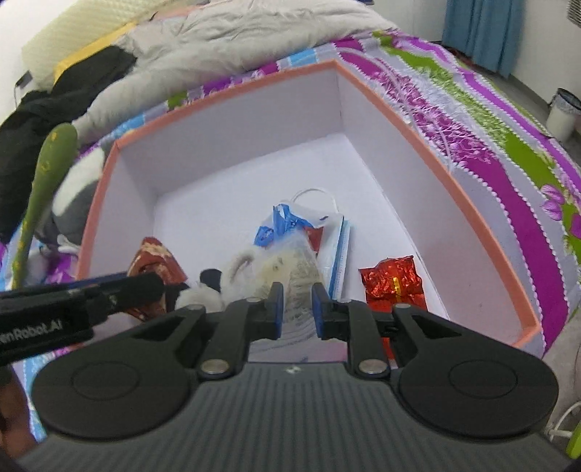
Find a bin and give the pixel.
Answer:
[562, 114]

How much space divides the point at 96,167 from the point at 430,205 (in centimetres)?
41.1

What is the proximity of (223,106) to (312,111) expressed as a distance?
0.12 metres

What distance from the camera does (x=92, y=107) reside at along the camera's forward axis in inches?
17.69

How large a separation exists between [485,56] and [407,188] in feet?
6.53

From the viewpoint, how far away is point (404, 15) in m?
1.29

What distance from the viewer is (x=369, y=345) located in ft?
0.24

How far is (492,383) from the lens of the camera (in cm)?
4.4

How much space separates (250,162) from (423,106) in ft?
0.95

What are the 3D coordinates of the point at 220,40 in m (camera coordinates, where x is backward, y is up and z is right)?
(-0.520, 0.449, -0.175)

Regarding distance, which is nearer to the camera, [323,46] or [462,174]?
[462,174]

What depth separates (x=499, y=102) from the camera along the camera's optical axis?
1.208 feet

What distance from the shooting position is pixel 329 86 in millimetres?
310

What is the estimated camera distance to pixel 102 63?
611 millimetres

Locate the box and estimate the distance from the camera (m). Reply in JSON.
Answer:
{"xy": [226, 94], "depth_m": 0.292}

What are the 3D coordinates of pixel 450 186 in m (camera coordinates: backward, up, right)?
(-0.161, 0.028, 0.106)

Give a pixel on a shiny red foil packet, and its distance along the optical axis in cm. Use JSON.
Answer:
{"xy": [393, 283], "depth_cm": 21.6}

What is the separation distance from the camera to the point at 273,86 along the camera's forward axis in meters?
0.30

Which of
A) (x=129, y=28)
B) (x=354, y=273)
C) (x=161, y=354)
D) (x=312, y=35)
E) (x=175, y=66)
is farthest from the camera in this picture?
(x=129, y=28)

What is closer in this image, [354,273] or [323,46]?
[354,273]
